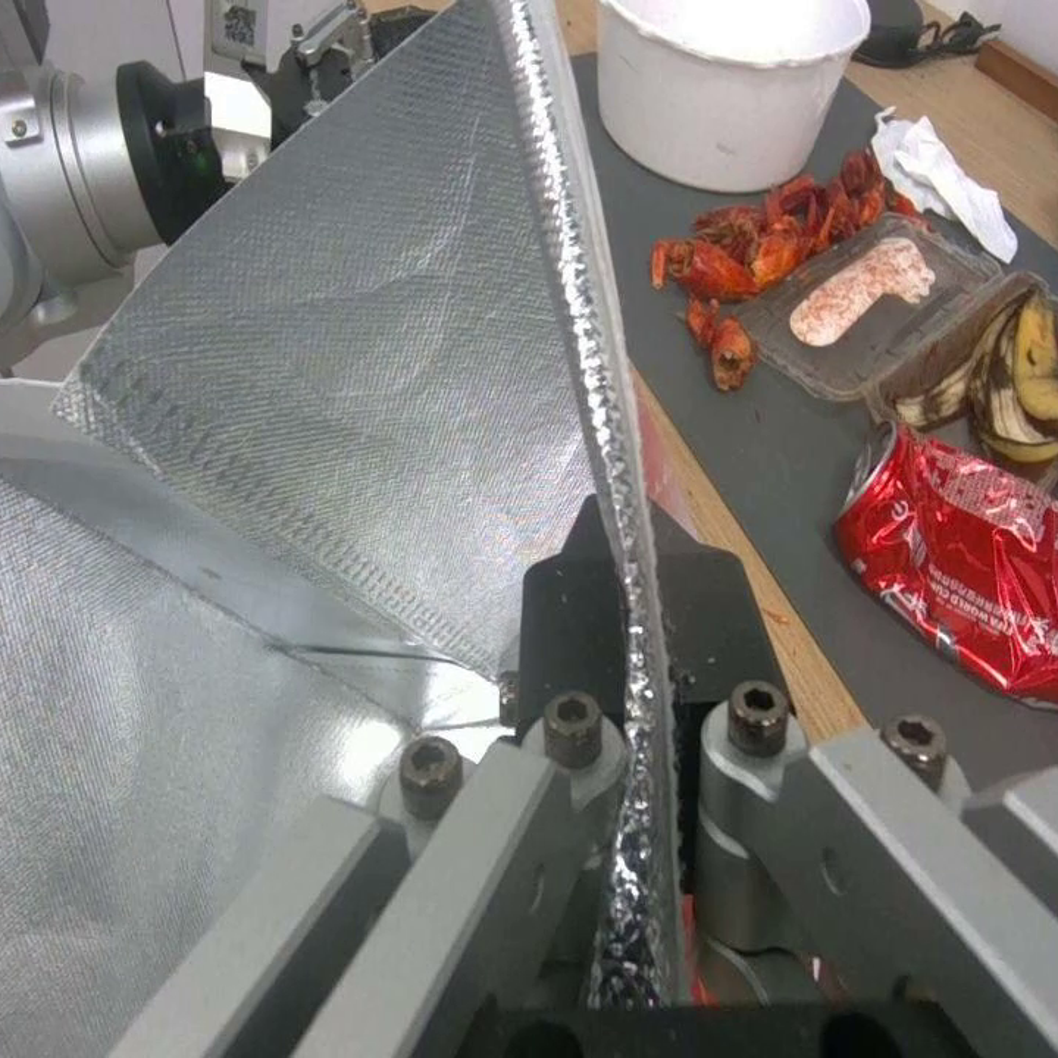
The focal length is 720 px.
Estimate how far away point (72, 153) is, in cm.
34.2
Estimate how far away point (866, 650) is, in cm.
34.5
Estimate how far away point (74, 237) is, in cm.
36.1
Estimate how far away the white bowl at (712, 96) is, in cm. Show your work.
Physical size ≈ 17.7 cm
Opposite edges: (600, 96), (832, 96)
Size in the image = 832 - 600 = 232 px
Depth = focal length · physical size / size in the image = 720 · 17.7 / 232 = 54.9 cm
